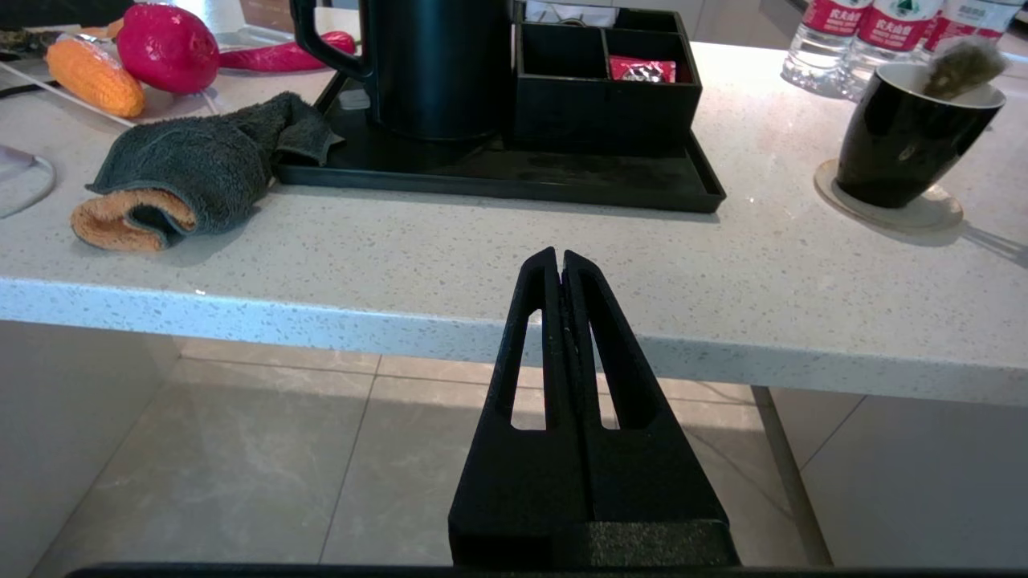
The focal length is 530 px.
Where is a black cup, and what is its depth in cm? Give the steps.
Pixel: (911, 133)
Endpoints: (856, 108), (957, 159)
Size in the image = sqrt((957 - 856)**2 + (159 - 108)**2) = 113 px
True size ~ 8.4 cm
Distance from the camera = focal length * true size / size in the image = 530 * 8.4 / 113 = 39.4 cm
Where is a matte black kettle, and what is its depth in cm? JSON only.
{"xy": [430, 67], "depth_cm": 42.5}
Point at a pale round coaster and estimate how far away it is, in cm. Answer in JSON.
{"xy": [933, 213], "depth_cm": 44.7}
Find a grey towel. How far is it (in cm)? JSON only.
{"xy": [194, 157], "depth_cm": 32.1}
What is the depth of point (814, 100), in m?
0.622
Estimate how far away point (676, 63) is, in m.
0.504
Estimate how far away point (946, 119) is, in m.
0.383
